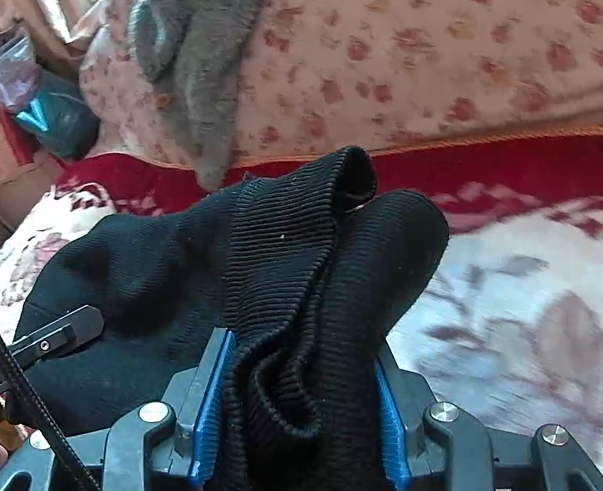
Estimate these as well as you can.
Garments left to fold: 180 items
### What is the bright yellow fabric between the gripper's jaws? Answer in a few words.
The fabric is black, not yellow.

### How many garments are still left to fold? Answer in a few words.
180 items

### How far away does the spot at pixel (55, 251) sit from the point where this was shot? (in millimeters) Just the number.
571

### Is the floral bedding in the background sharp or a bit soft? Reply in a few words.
A bit soft and blurry.

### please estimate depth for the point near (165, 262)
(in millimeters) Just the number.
157

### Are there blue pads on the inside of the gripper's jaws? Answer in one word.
Yes

